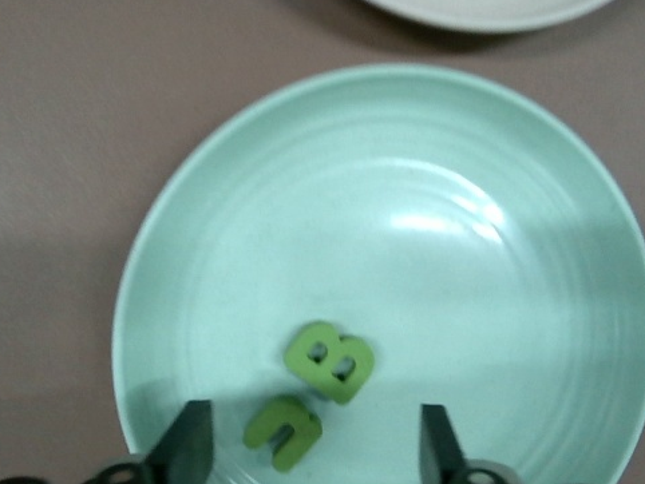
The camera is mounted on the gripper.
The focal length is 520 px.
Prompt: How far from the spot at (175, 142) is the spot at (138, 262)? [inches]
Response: 2 inches.

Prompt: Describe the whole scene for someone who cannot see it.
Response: A shiny mint-green plate sits on a brownish surface, holding two green letter-shaped pieces. Dark gripper fingers reach in from the bottom, and the edge of a pale dish shows at the top.

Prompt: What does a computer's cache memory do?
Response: It keeps frequently used data close to the processor so it can be reached faster.

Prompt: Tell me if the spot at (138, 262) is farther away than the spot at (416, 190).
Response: No.

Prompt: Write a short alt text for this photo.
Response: Two green letter shapes lie on a mint-green plate, with dark gripper fingers at the bottom edge.

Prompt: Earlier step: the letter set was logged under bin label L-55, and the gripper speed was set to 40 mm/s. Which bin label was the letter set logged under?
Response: L-55

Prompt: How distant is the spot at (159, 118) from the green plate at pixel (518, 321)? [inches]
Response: 6 inches.

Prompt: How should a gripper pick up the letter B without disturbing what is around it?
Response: Close gently on its outer edges from above, keeping clear of the other letter and the plate's surface.

